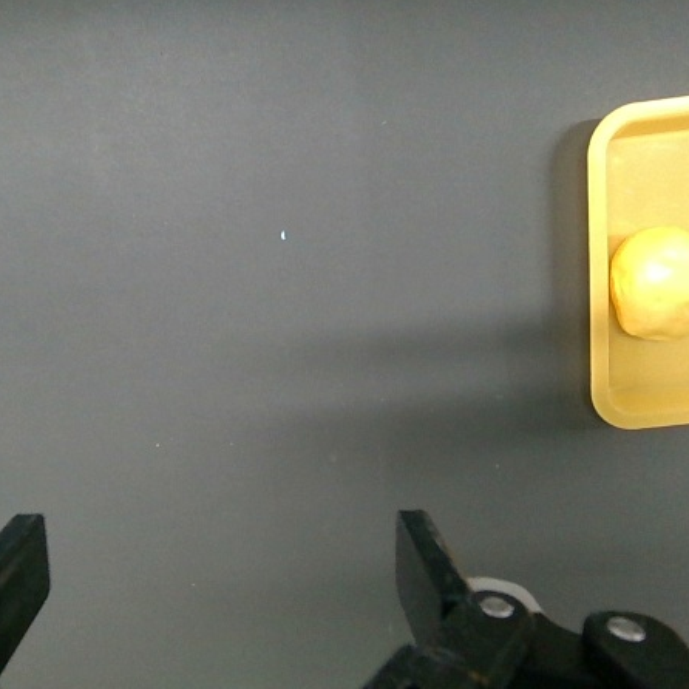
In the left-right direction, the lumpy yellow potato seen at (655, 271) is displaced from the claw by 31.0 cm right.
To line up on the lumpy yellow potato seen at (655, 271), the camera view shows the gripper should go up.
By my estimate, the lumpy yellow potato seen at (655, 271) is 45.2 cm from the camera.
